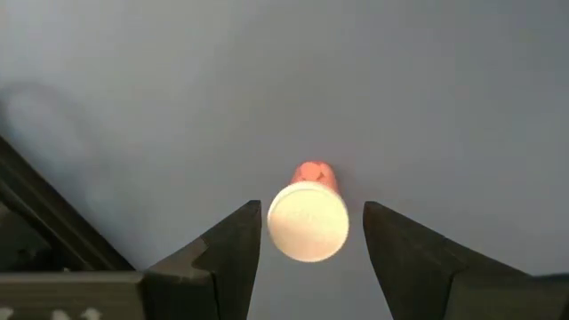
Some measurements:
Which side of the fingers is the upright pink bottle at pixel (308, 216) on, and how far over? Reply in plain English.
0.4 centimeters left to line up with the upright pink bottle at pixel (308, 216).

